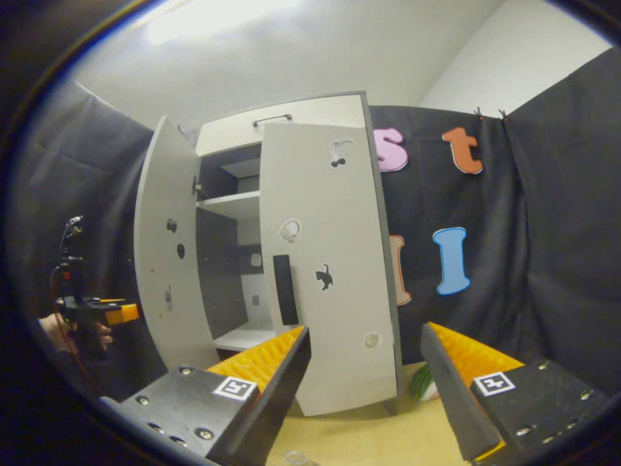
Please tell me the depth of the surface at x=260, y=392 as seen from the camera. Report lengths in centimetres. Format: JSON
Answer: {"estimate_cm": 7}
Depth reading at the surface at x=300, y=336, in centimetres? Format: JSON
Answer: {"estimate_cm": 14}
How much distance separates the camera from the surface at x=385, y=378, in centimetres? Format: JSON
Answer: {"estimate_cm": 44}
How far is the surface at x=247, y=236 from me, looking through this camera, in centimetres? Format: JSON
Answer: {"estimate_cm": 86}
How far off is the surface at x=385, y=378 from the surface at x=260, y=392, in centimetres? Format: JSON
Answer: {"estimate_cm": 53}
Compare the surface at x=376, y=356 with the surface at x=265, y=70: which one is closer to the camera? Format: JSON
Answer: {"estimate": "surface at x=376, y=356"}
